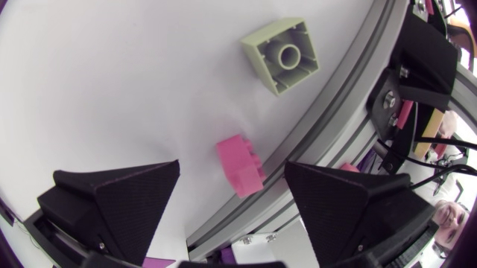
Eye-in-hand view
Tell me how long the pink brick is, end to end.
43 mm
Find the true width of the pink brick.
24 mm
